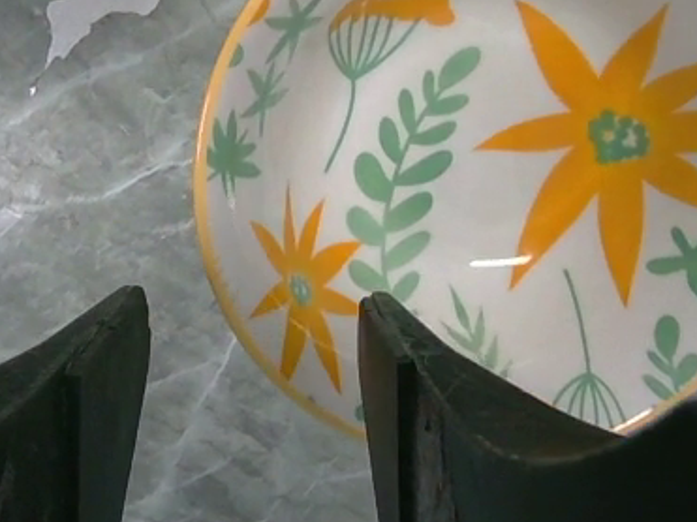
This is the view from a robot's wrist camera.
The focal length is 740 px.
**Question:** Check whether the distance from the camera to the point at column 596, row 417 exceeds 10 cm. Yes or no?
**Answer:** yes

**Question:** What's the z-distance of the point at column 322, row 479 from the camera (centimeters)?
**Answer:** About 22.4 cm from the camera.

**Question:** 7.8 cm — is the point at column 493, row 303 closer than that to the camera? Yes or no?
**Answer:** no

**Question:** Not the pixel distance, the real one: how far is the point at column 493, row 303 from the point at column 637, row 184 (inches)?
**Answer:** I get 1.7 in.

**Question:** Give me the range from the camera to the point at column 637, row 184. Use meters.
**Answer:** It's roughly 0.179 m from the lens.

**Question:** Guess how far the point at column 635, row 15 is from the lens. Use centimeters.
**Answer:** Approximately 15.9 cm.

